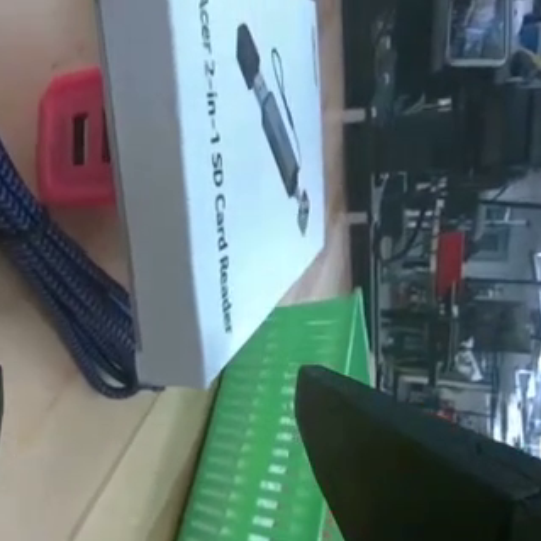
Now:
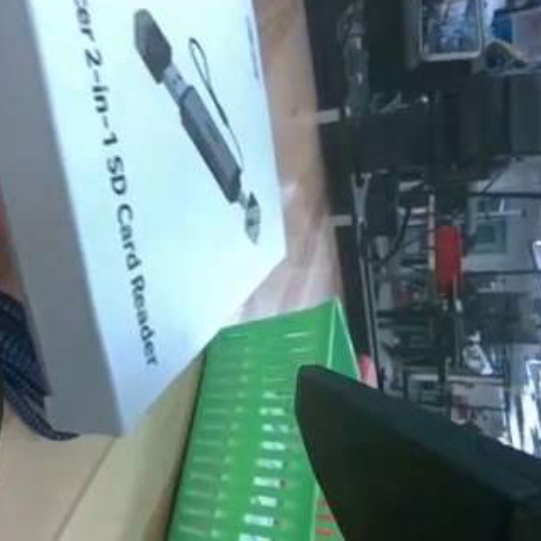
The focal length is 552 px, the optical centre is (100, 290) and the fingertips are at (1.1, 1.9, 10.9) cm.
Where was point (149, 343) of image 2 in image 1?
[227, 314]
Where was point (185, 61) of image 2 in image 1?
[268, 70]
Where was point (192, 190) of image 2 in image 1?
[265, 185]
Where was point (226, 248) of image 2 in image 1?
[282, 237]
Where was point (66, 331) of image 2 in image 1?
[167, 299]
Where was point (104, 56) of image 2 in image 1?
[216, 67]
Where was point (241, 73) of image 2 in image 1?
[305, 79]
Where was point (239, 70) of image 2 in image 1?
[304, 76]
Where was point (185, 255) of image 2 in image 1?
[257, 241]
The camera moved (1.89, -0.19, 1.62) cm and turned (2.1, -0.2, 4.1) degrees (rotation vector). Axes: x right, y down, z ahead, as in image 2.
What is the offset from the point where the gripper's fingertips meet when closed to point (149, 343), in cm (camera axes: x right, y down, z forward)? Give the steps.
Match in image 1: (227, 314)
Lens distortion: small
Corrected for the turn = (227, 314) rotated by (-2.1, 0.2, -4.1) degrees = (231, 325)
Disparity in x = 231 - 149 = 82 px
Pixels from centre = 231 - 100 = 131 px
Depth = (focal length * move right - pixels from centre * move ahead) / disparity = (552 * 1.89 - 131 * 1.62) / 82 = (1043.28 - 212.22) / 82 = 831.06 / 82 = 10.1 cm
Right of the camera = (x - centre x) * depth / focal length = (149 - 100) * 10.1 / 552 = 0.9 cm
Down from the camera = (y - centre y) * depth / focal length = (343 - 290) * 10.1 / 552 = 1.0 cm
From the fingertips = (right, down, depth) - fingertips = (0.9, 1.0, 10.1) - (1.1, 1.9, 10.9) = (-0.2, -0.9, -0.8) cm
Between the fingers? maybe
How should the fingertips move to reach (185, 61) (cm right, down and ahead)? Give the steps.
Match in image 1: (268, 70)
Lens distortion: small
Corrected for the turn = (268, 70) rotated by (-2.1, 0.2, -4.1) degrees = (252, 82)
Disparity in x = 252 - 185 = 67 px
Pixels from centre = 252 - 100 = 152 px
Depth = (focal length * move right - pixels from centre * move ahead) / disparity = (552 * 1.89 - 152 * 1.62) / 67 = (1043.28 - 246.24) / 67 = 797.04 / 67 = 11.9 cm
Right of the camera = (x - centre x) * depth / focal length = (185 - 100) * 11.9 / 552 = 1.8 cm
Down from the camera = (y - centre y) * depth / focal length = (61 - 290) * 11.9 / 552 = -4.9 cm
From the fingertips = (right, down, depth) - fingertips = (1.8, -4.9, 11.9) - (1.1, 1.9, 10.9) = (0.7, -6.8, 1.0) cm
Between the fingers? no
